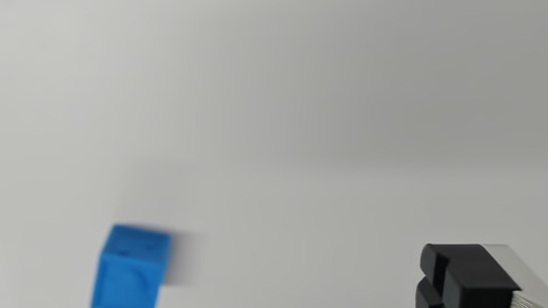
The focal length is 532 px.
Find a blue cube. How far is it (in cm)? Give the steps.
Position in the image: (129, 271)
Opposite edges: (98, 265), (163, 277)
Apparent size = sqrt((163 - 98)^2 + (277 - 265)^2) = 66 px
Real size ≈ 5.4 cm
Distance from the camera = focal length * real size / apparent size = 532 * 5.4 / 66 = 43.5 cm
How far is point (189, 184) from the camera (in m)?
0.47
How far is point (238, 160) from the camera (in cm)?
46.3
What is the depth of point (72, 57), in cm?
44.0
